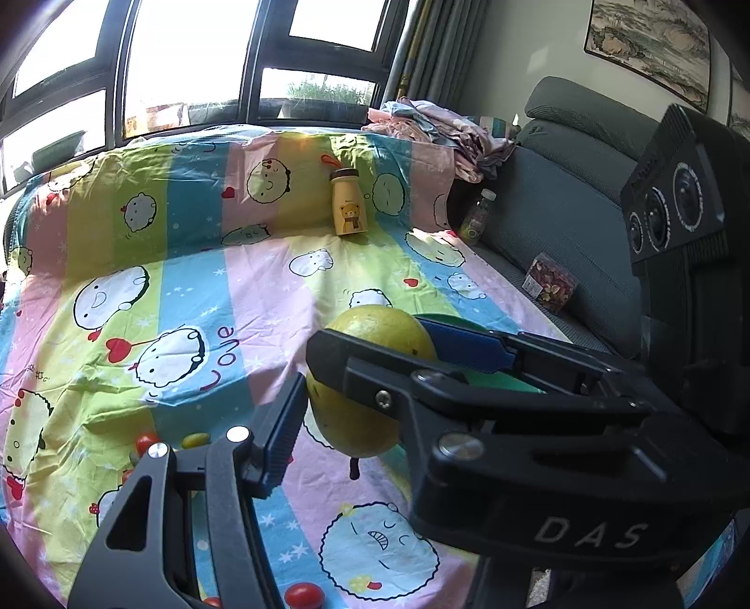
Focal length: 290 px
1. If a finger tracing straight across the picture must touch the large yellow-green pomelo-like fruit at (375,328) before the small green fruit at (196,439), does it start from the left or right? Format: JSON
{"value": "right"}
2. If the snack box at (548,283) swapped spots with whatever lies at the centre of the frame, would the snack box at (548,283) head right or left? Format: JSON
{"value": "left"}
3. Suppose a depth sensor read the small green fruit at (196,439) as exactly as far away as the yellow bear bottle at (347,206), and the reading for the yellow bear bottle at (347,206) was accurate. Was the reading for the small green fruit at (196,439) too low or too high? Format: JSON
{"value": "too high"}
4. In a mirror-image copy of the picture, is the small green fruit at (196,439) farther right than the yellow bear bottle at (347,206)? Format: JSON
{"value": "yes"}
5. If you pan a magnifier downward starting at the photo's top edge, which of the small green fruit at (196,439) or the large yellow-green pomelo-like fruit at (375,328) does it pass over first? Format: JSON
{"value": "the large yellow-green pomelo-like fruit"}
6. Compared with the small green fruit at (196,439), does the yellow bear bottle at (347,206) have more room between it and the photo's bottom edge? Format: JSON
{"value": "yes"}
